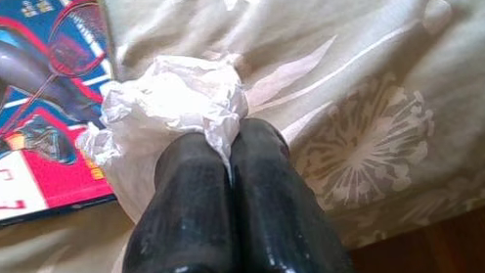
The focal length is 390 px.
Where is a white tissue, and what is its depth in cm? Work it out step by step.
Pixel: (182, 95)
Edges: (100, 167), (240, 86)
Span in pixels = sqrt((240 - 100)^2 + (167 - 86)^2) = 162 px
True span ≈ 4.5 cm
Distance = focal length * true span / span in pixels = 390 * 4.5 / 162 = 10.8 cm
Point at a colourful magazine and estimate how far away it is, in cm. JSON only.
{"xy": [8, 69], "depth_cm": 24.2}
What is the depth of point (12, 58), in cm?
24.3
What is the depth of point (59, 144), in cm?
22.9
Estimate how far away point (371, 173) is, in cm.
24.3
